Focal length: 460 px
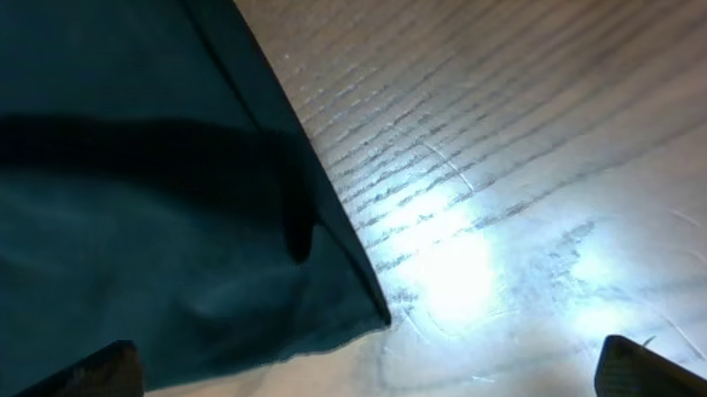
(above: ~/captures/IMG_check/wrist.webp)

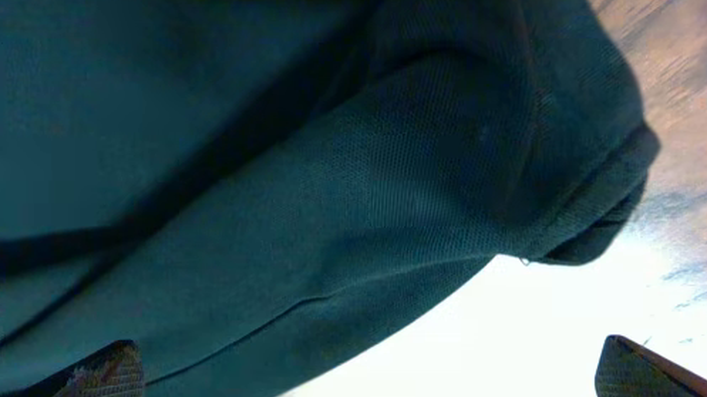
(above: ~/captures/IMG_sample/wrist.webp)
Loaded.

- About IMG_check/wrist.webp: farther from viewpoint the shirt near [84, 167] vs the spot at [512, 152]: The shirt near [84, 167].
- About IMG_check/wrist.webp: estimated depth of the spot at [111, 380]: 0.085 meters.
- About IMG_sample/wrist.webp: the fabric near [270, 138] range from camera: 0.161 meters.
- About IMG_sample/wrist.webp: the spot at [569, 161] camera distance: 0.138 meters.
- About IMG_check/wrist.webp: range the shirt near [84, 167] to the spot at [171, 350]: 0.096 meters.
